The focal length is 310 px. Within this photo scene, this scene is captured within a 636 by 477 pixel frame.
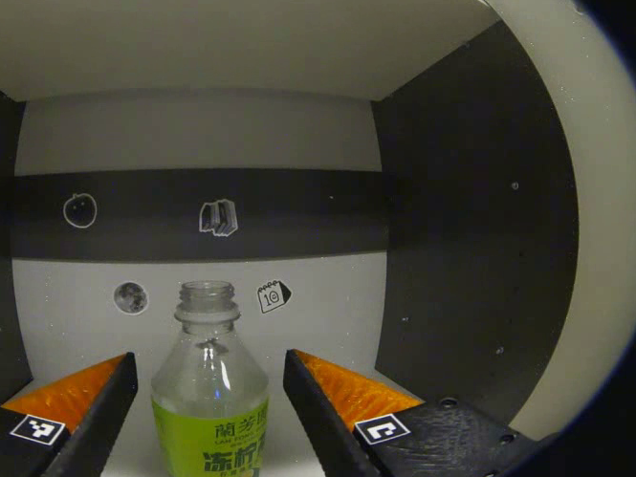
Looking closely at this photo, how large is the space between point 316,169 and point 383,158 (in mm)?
102

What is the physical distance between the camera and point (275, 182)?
1.132 feet

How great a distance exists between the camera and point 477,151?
0.25m

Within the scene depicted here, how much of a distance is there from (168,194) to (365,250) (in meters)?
0.25

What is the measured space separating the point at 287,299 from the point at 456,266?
19.8cm

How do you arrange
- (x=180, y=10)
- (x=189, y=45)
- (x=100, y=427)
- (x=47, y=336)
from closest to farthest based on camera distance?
1. (x=100, y=427)
2. (x=180, y=10)
3. (x=189, y=45)
4. (x=47, y=336)

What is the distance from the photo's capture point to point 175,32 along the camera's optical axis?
185 mm

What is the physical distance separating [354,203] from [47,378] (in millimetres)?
479

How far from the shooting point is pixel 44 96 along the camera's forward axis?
0.21 meters

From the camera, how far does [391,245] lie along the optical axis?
403 mm

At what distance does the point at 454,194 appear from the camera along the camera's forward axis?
292 mm

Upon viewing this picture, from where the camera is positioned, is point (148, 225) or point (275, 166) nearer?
point (148, 225)

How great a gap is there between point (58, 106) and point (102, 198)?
0.493 feet

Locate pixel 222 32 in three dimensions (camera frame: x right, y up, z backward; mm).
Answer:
(-65, 201, -201)

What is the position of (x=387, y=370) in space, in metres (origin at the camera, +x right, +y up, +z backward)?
(0.112, -0.206, -0.395)

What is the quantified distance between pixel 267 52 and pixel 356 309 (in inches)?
13.96

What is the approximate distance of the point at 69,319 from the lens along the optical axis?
258 mm

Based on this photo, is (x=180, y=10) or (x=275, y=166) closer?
(x=180, y=10)

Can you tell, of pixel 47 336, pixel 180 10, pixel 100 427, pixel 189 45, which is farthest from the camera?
pixel 47 336

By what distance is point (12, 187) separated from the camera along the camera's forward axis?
219mm

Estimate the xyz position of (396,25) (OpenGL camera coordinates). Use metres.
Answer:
(0.092, 0.206, -0.207)

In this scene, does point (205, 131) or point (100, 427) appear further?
point (205, 131)

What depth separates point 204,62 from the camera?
0.812ft
